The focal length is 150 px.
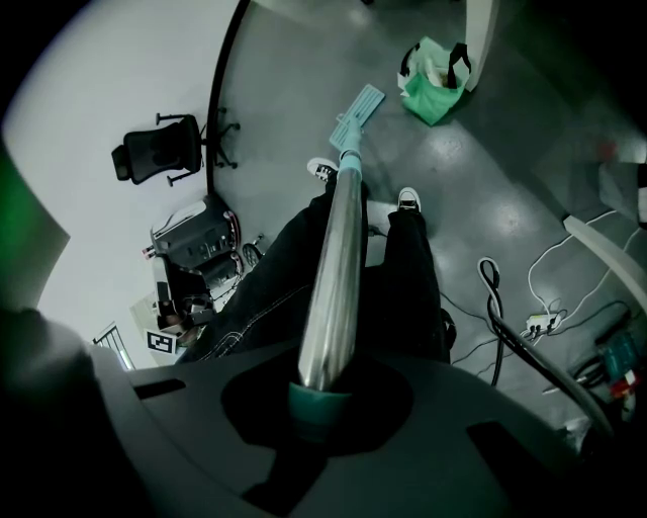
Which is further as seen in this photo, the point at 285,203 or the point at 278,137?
the point at 285,203

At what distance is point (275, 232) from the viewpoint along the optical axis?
1424 millimetres

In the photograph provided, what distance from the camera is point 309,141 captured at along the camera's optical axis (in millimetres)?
785

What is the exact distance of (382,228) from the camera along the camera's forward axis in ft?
2.637

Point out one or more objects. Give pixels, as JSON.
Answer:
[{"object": "handle", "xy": [339, 253]}]

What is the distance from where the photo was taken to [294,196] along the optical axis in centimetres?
107.1

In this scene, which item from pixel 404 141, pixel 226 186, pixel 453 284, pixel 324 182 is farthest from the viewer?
pixel 226 186

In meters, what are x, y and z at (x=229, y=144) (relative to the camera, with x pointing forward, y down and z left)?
(1.187, -1.160, 0.947)

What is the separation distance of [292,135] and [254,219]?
98.2 centimetres

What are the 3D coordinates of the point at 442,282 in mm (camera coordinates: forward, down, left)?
(715, 130, -648)

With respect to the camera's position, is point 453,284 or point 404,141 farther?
point 453,284

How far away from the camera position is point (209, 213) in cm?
164.0

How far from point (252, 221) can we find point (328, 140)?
1.210 meters

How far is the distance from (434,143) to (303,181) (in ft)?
2.539

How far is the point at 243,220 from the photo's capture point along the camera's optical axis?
5.601ft

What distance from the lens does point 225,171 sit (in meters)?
1.443

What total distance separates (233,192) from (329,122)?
141.1 cm

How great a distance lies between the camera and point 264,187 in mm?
1211
